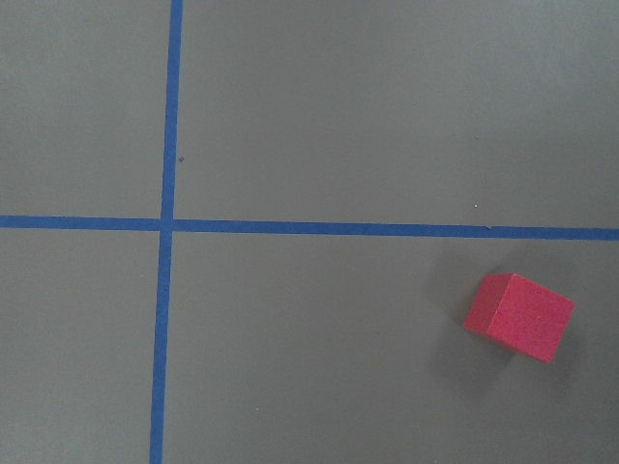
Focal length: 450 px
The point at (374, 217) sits 0.37 m from the camera.
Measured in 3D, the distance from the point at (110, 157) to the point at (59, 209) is 0.06 m.
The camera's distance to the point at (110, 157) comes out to 0.37 m.
